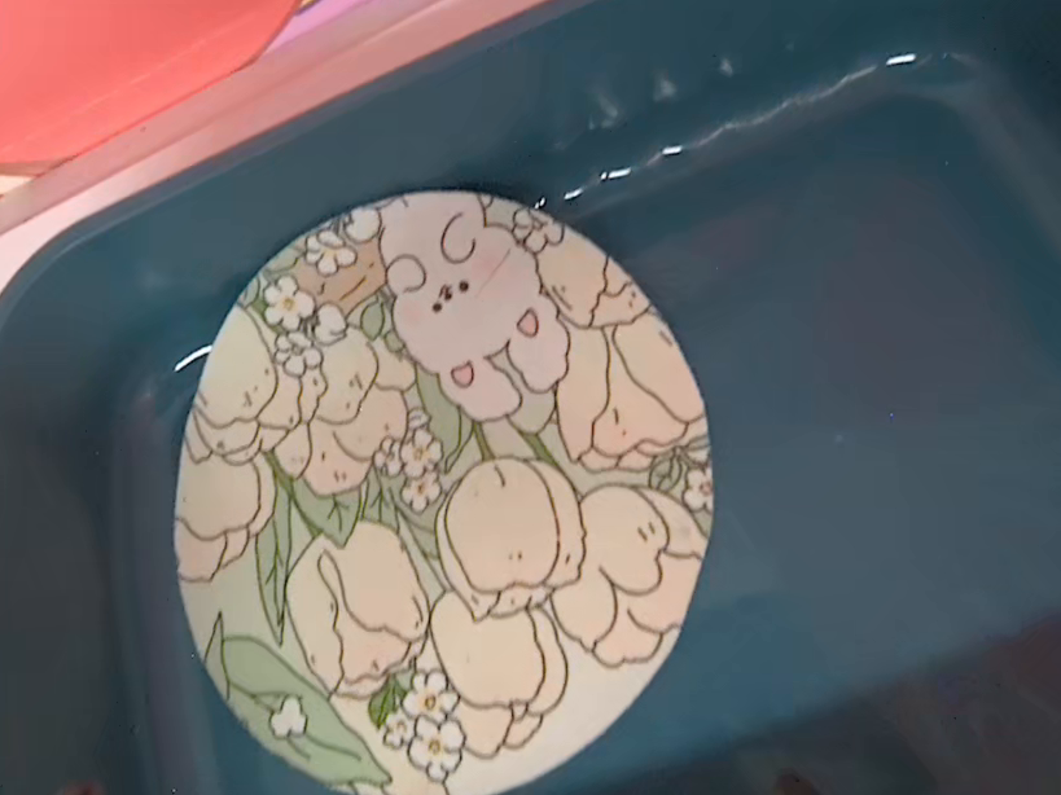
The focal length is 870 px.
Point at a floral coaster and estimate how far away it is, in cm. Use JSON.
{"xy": [443, 522], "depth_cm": 27.2}
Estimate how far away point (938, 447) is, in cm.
25.2
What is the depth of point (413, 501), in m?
0.277
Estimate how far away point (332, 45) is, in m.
0.394
